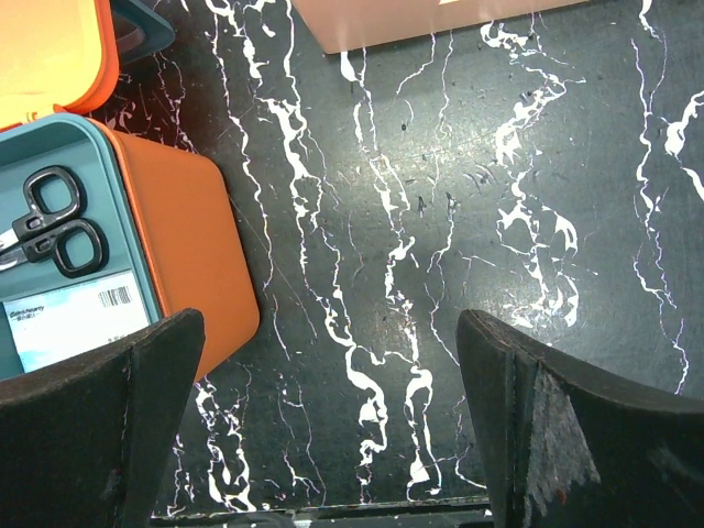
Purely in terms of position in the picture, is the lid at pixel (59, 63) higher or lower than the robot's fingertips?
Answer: higher
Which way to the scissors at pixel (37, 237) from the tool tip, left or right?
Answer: left
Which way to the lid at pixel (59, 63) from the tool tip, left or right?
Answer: left
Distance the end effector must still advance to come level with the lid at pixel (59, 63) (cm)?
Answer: 16.9 centimeters
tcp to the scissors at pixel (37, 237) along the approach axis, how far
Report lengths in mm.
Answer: 87 millimeters
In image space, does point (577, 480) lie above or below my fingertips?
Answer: below
